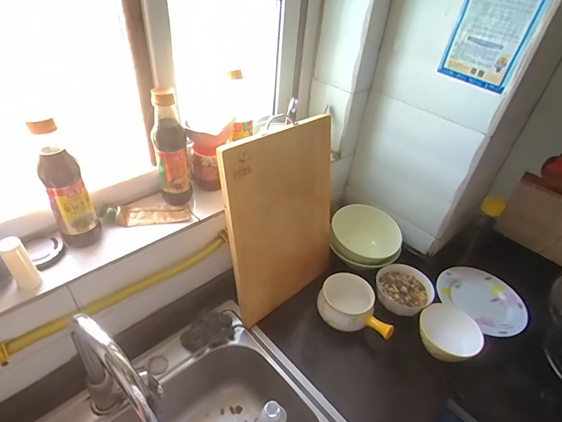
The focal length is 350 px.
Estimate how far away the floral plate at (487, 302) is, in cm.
97.7
